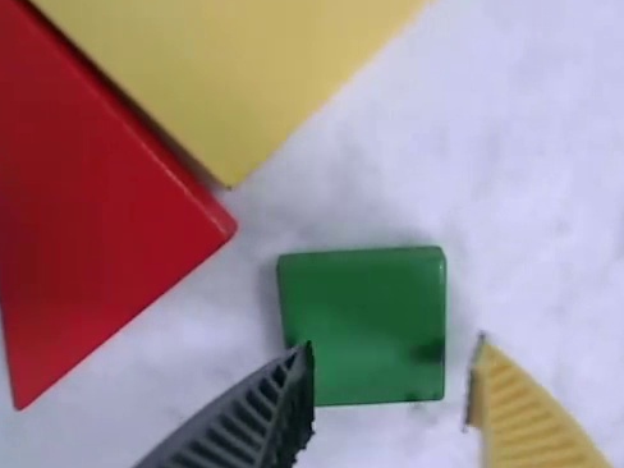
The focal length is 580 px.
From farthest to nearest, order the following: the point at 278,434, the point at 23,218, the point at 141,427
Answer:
the point at 141,427 > the point at 23,218 > the point at 278,434

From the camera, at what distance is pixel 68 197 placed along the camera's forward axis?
12.1 cm

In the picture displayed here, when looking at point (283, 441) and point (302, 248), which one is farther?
point (302, 248)

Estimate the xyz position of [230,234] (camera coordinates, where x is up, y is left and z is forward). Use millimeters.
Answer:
(0, 17, 122)

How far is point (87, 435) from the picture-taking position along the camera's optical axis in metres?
0.15

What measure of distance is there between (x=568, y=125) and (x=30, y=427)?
14.9 cm

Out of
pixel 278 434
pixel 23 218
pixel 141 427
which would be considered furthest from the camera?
pixel 141 427

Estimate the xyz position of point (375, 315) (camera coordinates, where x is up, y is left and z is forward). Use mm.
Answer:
(-18, -14, 127)

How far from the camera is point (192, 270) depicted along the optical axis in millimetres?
125

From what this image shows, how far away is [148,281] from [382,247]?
0.05 meters

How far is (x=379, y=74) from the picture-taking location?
0.390 feet

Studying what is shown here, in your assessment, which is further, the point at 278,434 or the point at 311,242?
the point at 311,242

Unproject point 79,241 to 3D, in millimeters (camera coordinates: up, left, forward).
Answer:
(-2, 48, 124)

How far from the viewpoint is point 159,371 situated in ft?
0.47

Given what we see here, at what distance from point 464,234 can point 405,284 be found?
0.70 inches

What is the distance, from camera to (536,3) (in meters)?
0.11

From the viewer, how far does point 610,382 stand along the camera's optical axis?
5.35 inches

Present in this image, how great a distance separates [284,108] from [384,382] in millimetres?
66

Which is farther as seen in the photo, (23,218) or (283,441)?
(23,218)

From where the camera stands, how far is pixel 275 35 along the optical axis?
0.358 ft

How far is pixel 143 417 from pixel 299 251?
0.06 meters

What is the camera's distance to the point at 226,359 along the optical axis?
0.464ft

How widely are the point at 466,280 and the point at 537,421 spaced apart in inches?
1.58
